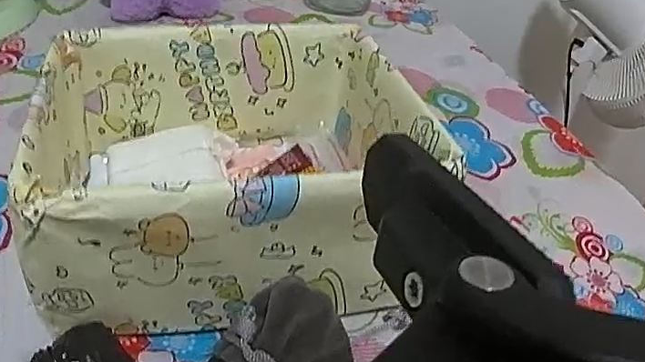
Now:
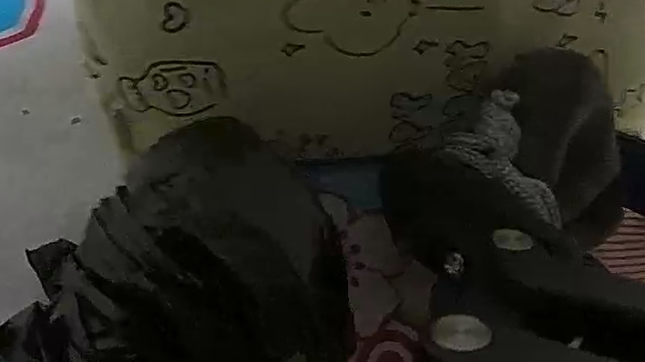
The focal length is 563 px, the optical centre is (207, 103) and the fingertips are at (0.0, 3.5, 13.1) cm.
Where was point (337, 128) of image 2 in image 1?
[162, 317]
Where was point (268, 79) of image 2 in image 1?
[113, 297]
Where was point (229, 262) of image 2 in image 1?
out of view
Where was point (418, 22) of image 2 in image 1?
[186, 270]
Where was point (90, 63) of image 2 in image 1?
[28, 285]
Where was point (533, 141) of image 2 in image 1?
[266, 332]
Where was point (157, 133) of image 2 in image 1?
[65, 321]
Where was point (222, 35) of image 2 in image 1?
[85, 279]
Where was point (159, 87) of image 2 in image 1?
[61, 299]
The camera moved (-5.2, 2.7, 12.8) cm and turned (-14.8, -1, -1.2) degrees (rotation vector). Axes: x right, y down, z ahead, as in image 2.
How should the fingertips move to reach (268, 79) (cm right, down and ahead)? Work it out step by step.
Match in image 1: (113, 297)
Lens distortion: small
With the camera's turn undone = (113, 297) rotated by (14.8, 1, 1.2) degrees = (125, 142)
Disparity in x = 125 − 268 = -143 px
Pixels from centre = 125 − 207 = -82 px
Depth = (focal length × move right − pixels from centre × move ahead) / disparity = (563 × (-5.2) − (-82) × 12.8) / (-143) = (-2927.6 − (-1049.6)) / (-143) = -1878 / (-143) = 13.1 cm
Right of the camera = (x − centre x) × depth / focal length = (268 − 207) × 13.1 / 563 = 1.4 cm
Down from the camera = (y − centre y) × depth / focal length = (79 − 103) × 13.1 / 563 = -0.6 cm
From the fingertips = (right, down, depth) − fingertips = (1.4, -0.6, 13.1) − (0.0, 3.5, 13.1) = (1.4, -4.1, 0.0) cm
Between the fingers? no
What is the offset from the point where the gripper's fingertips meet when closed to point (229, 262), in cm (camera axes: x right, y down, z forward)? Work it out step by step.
Match in image 1: out of view, so can't triangulate
Depth ≈ 9.5 cm
Right of the camera = (x − centre x) × depth / focal length = (229 − 207) × 9.5 / 563 = 0.4 cm
Down from the camera = (y − centre y) × depth / focal length = (262 − 103) × 9.5 / 563 = 2.7 cm
From the fingertips = (right, down, depth) − fingertips = (0.4, 2.7, 9.5) − (0.0, 3.5, 13.1) = (0.4, -0.8, -3.6) cm
Between the fingers? maybe
